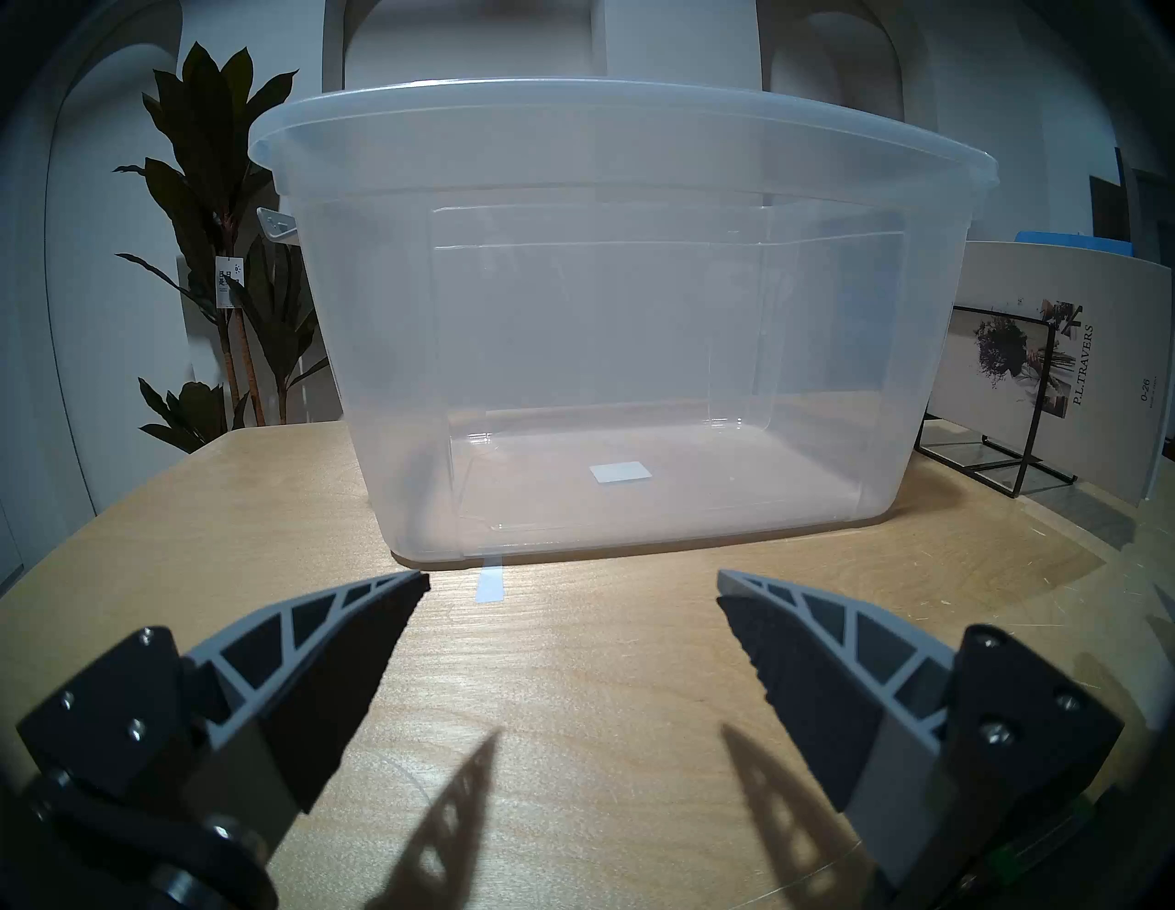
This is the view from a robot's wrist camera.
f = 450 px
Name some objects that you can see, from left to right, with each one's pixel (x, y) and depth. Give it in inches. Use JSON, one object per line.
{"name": "green potted plant", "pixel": [207, 114], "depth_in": 28.6}
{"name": "clear plastic storage bin", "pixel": [555, 314], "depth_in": 7.9}

